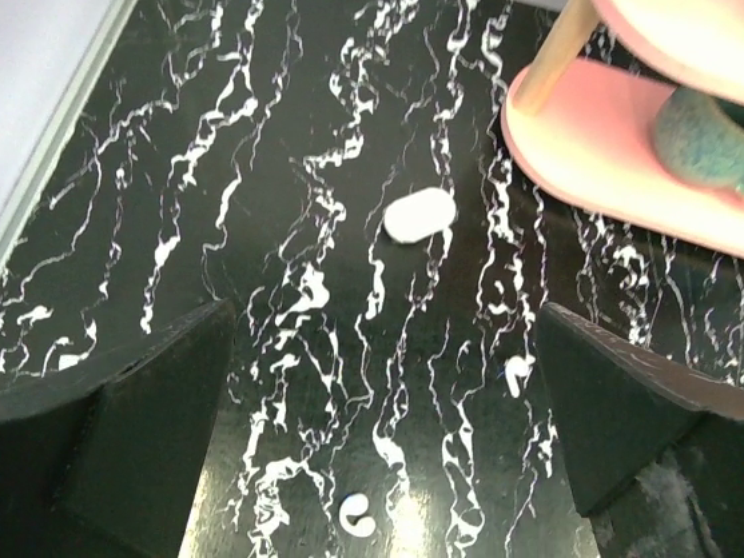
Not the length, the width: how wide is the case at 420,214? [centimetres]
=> 4.1 cm
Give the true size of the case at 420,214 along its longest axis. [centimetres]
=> 6.9 cm
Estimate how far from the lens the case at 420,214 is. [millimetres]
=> 460 mm
